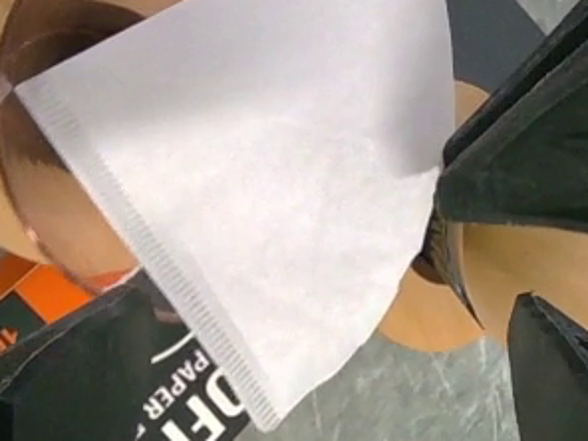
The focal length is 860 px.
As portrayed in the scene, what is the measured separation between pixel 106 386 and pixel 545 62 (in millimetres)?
139

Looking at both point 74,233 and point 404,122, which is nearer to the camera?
point 404,122

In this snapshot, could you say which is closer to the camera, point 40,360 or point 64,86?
point 40,360

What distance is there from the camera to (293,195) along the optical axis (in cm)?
23.5

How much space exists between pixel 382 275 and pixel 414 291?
4.92 inches

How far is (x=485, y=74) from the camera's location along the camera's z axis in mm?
547

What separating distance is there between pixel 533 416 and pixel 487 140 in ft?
0.297

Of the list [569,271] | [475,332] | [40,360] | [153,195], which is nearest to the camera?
[40,360]

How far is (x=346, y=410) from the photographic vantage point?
53.3 cm

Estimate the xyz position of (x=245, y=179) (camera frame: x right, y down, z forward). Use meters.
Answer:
(-0.012, -0.011, 0.231)

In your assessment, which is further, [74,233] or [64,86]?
[74,233]

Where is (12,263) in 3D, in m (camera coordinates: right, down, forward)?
(-0.122, 0.019, 0.386)

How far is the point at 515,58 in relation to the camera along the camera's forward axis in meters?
0.560

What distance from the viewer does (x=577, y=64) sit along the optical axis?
0.184m

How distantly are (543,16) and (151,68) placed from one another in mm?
463

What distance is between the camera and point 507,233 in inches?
11.97

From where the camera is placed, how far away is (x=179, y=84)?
22.0cm

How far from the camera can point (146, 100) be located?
0.217 meters

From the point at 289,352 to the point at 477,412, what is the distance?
38.9 cm

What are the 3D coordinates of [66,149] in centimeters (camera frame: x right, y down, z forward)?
(-5.5, -1.7, 21.2)

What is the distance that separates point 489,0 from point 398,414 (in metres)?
0.274

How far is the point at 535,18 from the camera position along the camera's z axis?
605 mm

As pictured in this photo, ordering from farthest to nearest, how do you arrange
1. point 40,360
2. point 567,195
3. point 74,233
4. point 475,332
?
point 475,332 → point 74,233 → point 567,195 → point 40,360
